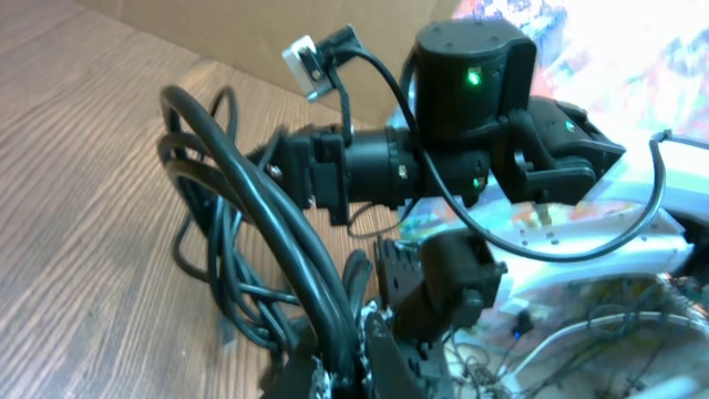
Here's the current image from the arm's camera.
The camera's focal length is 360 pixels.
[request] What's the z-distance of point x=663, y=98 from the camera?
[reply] About 89.1 cm.
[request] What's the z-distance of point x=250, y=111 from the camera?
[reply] About 68.9 cm.
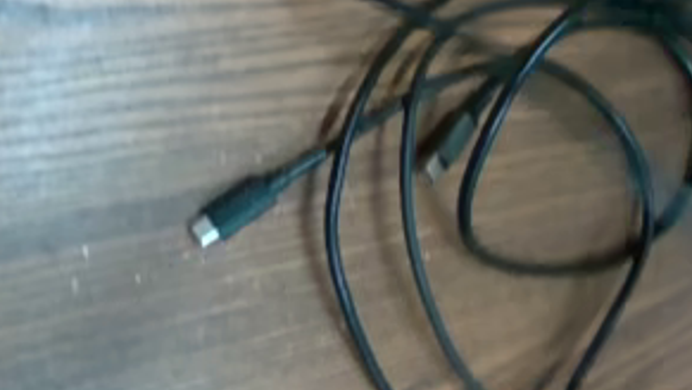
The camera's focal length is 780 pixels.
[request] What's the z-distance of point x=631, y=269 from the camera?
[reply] About 35.7 cm.
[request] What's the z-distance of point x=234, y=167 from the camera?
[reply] About 25.9 cm.
